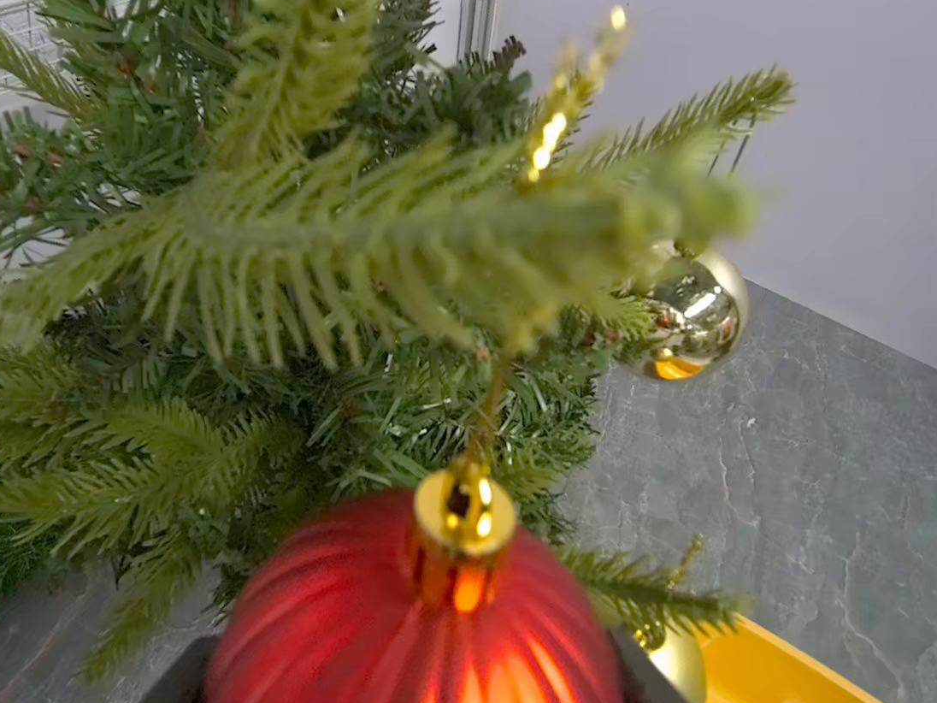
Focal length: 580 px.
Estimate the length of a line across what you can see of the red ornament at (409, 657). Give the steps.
Actual span ≈ 5.2 cm
Edges: (213, 657), (615, 657)
Span in the image = 615 - 213 = 402 px
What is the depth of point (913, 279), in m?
0.56
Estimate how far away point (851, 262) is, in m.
0.59
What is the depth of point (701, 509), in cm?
44.6
